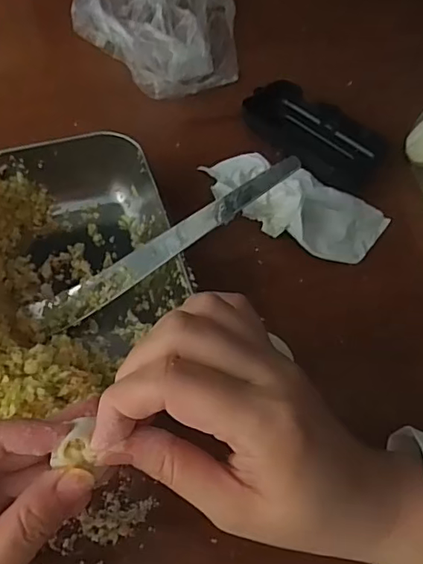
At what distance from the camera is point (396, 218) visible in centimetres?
38.6

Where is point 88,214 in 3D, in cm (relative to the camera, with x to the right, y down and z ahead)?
(-8.8, -4.7, 37.8)

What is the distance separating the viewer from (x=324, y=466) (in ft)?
0.654

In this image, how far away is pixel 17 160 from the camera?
356mm

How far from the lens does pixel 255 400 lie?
18.7 cm

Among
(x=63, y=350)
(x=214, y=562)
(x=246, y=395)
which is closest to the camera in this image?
(x=246, y=395)

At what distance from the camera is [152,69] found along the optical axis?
1.439ft

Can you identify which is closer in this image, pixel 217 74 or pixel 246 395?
pixel 246 395

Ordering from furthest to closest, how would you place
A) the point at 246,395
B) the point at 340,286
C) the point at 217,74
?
the point at 217,74
the point at 340,286
the point at 246,395

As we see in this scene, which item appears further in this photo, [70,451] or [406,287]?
[406,287]

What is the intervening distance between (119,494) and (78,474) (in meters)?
0.083

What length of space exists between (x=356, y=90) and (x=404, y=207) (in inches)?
5.19

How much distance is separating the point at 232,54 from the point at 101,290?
0.280m

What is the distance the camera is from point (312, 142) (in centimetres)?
41.3

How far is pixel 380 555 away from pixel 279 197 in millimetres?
224

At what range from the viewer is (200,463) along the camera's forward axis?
0.672 feet

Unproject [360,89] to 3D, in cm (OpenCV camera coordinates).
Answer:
(12.8, -16.6, 46.7)

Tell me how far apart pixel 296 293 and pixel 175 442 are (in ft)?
0.552

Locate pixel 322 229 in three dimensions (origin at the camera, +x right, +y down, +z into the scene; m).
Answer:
(0.075, -0.035, 0.360)

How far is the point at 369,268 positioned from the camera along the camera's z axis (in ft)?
1.188

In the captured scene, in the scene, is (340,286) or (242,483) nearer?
(242,483)

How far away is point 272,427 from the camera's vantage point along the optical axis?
184 mm

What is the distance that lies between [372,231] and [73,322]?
213 mm
